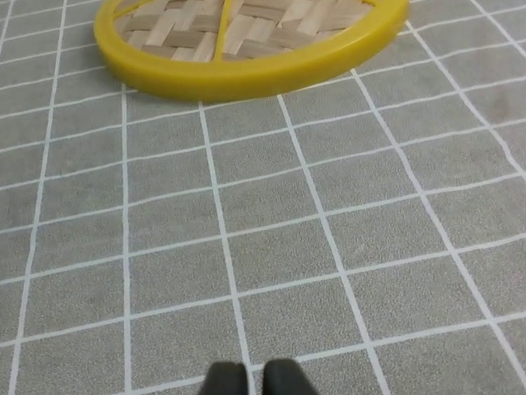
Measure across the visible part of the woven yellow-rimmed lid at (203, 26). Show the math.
True size ≈ 21.4 cm
Opposite edges: (94, 26), (399, 26)
Size in pixels = 399 − 94 = 305 px
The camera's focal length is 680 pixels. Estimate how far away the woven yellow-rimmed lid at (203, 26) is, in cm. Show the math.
Depth = focal length × true size / size in pixels = 680 × 21.4 / 305 = 47.7 cm
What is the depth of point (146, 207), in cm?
35.7
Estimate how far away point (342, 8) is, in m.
0.440
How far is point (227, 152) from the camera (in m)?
0.382
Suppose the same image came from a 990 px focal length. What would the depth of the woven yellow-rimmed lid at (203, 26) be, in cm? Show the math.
Depth = focal length × true size / size in pixels = 990 × 21.4 / 305 = 69.5 cm
